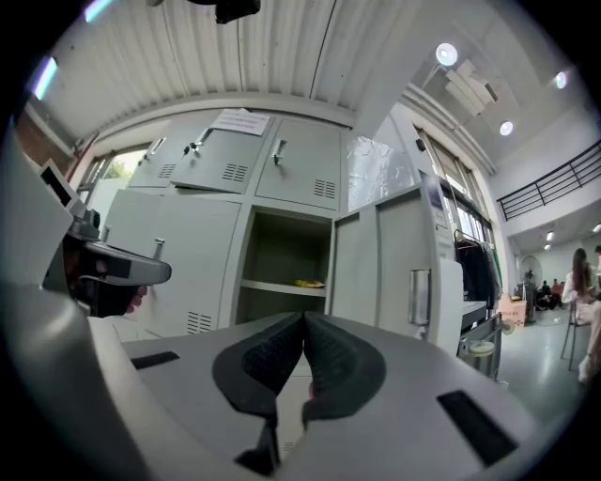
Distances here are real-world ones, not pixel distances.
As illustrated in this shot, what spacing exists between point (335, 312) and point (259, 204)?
1.183 ft

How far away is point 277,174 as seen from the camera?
0.428 meters

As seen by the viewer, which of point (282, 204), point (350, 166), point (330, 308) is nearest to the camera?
point (330, 308)

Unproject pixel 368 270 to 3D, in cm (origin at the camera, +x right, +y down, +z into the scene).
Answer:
(13.4, 5.7, 27.8)

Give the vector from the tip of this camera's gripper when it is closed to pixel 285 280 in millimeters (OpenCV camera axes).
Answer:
(-89, 146, 628)

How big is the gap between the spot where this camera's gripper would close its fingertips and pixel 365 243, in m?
0.246

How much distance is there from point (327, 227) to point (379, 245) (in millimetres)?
247

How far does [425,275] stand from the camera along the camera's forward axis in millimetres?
183

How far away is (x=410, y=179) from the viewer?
25.50 inches

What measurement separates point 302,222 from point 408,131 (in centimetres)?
257.3

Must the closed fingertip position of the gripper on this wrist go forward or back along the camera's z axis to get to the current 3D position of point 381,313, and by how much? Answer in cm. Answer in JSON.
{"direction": "forward", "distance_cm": 13.0}

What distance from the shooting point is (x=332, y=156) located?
1.596 ft

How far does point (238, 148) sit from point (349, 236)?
472mm

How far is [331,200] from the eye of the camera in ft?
1.425

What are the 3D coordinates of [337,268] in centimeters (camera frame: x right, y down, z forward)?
(9.1, 6.9, 37.7)

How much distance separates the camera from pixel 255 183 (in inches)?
16.04

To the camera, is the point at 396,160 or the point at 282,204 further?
the point at 396,160

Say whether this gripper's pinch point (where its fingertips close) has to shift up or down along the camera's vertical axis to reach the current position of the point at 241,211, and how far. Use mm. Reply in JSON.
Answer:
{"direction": "up", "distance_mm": 140}

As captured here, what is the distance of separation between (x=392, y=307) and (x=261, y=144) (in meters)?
0.619

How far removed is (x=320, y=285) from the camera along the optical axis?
559 mm

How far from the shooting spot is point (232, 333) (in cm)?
6.4

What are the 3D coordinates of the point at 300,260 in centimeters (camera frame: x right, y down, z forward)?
(-2.2, 9.8, 77.2)

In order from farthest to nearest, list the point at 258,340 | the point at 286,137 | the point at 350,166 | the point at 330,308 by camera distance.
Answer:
the point at 350,166 > the point at 286,137 > the point at 330,308 > the point at 258,340

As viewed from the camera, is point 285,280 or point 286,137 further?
point 285,280

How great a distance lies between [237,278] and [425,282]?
0.400 m

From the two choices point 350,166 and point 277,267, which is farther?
point 277,267

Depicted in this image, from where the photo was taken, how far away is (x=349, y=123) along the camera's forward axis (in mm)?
1229
